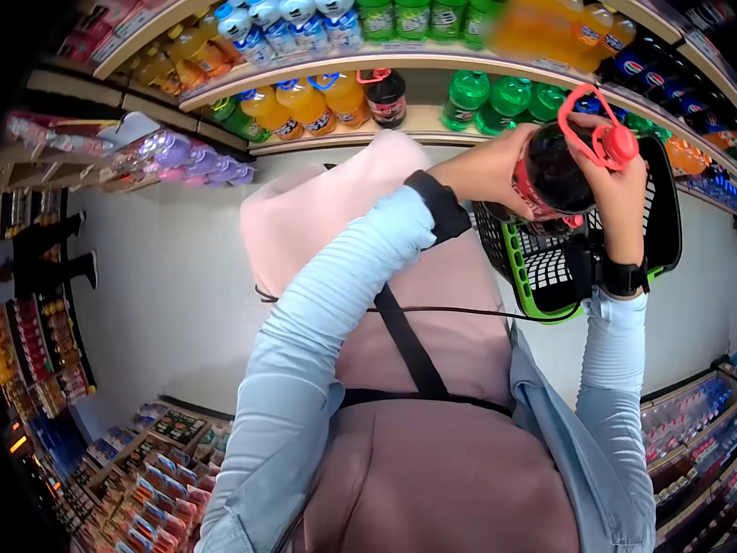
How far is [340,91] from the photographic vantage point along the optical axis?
2.017 feet

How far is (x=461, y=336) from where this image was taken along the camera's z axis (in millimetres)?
379

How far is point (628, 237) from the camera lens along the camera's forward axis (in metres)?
0.17

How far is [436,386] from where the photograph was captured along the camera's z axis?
31.5 centimetres

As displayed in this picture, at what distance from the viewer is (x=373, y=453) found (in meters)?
0.19

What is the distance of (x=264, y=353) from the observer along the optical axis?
0.748 feet

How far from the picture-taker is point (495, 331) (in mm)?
387

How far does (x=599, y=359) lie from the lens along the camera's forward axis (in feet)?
0.78

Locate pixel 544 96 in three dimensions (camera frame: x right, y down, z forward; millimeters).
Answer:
(429, -466, 501)

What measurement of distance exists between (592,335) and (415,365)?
0.23 m

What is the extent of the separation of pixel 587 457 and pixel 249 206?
25.21 inches

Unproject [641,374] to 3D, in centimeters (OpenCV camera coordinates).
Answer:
(33.2, 12.3, 20.8)

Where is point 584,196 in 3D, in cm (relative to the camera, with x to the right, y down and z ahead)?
(21.9, -8.4, 21.8)

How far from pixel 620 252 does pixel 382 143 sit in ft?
1.40

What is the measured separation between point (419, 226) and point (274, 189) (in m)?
0.40

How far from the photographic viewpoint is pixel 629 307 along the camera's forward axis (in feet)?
0.62
